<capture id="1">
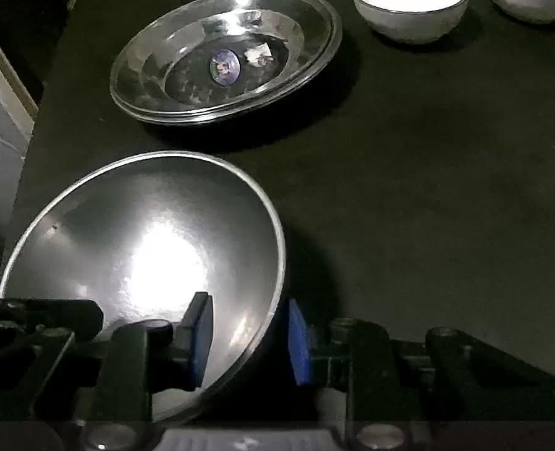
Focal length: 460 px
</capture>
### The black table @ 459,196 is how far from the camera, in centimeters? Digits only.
22.6

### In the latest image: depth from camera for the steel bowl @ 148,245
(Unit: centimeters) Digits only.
20.1

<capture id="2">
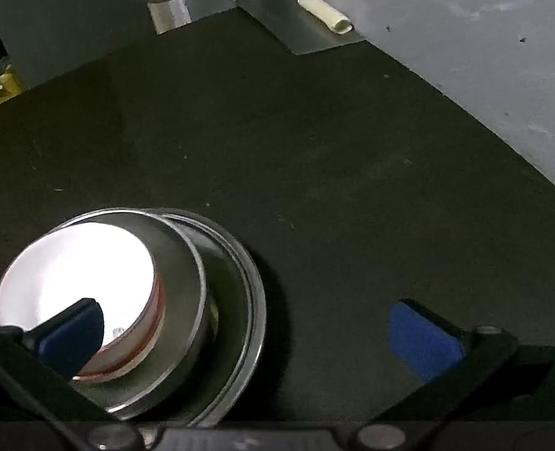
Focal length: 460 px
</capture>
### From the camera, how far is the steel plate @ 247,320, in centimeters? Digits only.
24.0

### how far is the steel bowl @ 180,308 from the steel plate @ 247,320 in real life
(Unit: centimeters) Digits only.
3.9

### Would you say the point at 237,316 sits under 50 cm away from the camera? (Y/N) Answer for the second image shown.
Y

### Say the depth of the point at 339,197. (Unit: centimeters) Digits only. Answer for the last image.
32.5

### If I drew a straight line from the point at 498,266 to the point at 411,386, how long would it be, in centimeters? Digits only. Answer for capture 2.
9.8

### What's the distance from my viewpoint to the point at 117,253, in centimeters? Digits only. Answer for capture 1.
20.0

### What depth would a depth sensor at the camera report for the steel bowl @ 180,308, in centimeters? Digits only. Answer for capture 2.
21.9

